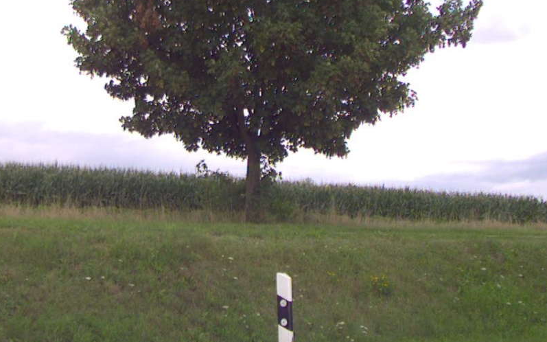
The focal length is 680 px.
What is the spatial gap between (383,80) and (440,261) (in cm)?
760

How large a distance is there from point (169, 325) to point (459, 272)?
514 cm

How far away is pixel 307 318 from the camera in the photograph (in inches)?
336

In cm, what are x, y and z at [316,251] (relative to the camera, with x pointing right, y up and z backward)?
(59, -114, -1011)

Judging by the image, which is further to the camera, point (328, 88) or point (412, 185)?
point (412, 185)

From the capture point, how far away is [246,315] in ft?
26.6

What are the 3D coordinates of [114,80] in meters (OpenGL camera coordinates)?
(-4.29, 2.37, -18.16)

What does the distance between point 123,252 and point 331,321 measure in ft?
9.01

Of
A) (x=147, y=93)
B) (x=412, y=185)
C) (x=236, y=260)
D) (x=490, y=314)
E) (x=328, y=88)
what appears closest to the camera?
(x=236, y=260)

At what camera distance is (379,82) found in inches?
698

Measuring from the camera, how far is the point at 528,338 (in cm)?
881

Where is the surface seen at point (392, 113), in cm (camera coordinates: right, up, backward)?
(278, 130, -1714)

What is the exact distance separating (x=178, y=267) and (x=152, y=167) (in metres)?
21.2

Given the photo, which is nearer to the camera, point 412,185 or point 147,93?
point 147,93

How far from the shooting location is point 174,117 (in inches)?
673

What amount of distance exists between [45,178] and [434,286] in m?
18.4

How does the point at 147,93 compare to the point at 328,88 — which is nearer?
the point at 328,88

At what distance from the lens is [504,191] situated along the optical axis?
1503 inches

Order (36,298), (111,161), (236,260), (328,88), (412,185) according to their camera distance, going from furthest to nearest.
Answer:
(412,185) > (111,161) > (328,88) > (236,260) > (36,298)

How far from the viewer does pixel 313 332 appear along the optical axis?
8.30 metres

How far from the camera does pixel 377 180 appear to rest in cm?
3548

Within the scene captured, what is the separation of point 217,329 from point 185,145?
10436 mm

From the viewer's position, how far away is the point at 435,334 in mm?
9040
